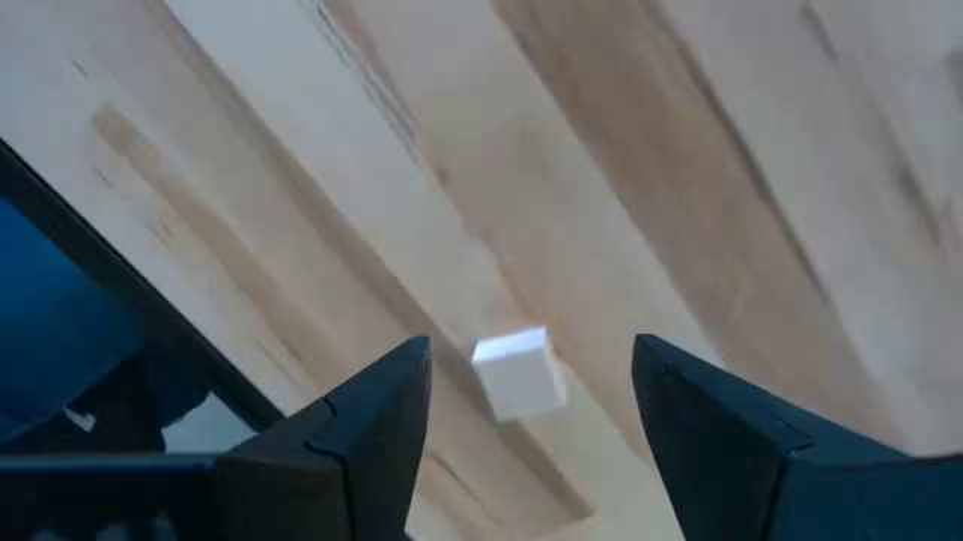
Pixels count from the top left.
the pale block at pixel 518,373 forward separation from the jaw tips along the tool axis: 8.5cm
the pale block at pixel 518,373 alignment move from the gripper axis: right by 0.1cm; down by 5.8cm
